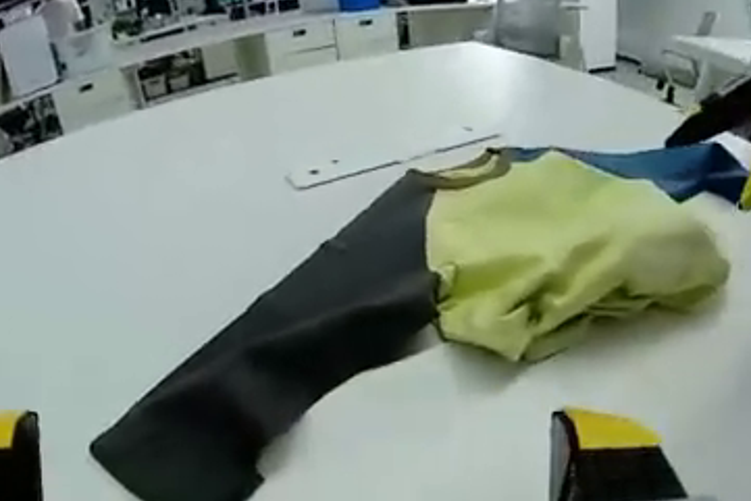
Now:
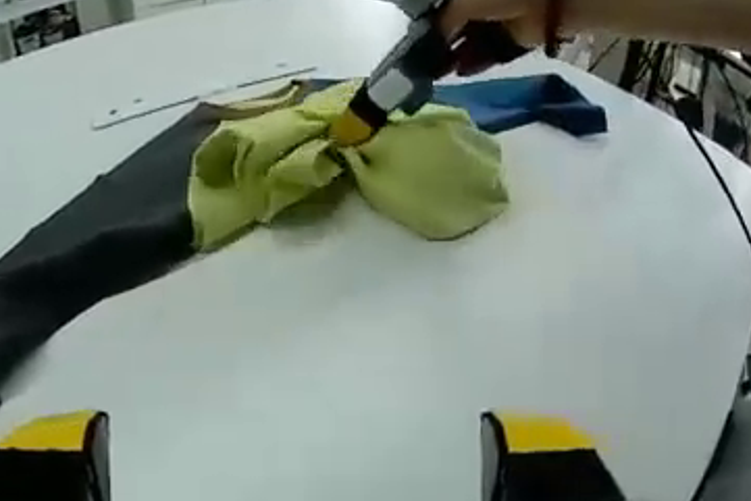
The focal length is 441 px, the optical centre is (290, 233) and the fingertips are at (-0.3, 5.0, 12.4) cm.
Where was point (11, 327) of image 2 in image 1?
[264, 403]
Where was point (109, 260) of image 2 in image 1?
[358, 337]
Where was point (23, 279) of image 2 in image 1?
[272, 353]
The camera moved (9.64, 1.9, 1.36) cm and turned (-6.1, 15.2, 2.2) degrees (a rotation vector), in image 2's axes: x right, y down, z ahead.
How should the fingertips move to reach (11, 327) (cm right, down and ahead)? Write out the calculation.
In image 1: (264, 403)
Lens distortion: too large to triangulate
Depth by eye ≈ 22.1 cm
Right of the camera ≈ -16.7 cm
Down from the camera ≈ 5.6 cm
Offset = (right, down, depth) - fingertips = (-16.7, 5.6, 22.1) - (-0.3, 5.0, 12.4) = (-16.4, 0.6, 9.7) cm
Between the fingers? no
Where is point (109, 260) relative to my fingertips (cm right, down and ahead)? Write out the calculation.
In image 1: (358, 337)
Lens distortion: too large to triangulate
Depth by eye ≈ 26.0 cm
Right of the camera ≈ -11.4 cm
Down from the camera ≈ 1.7 cm
Offset = (right, down, depth) - fingertips = (-11.4, 1.7, 26.0) - (-0.3, 5.0, 12.4) = (-11.1, -3.3, 13.6) cm
Between the fingers? no
